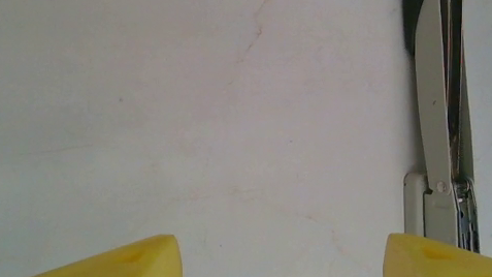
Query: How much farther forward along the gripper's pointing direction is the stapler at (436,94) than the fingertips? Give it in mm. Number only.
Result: 141
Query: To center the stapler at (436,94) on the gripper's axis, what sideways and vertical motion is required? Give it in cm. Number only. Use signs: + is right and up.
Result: 8.9, -2.3
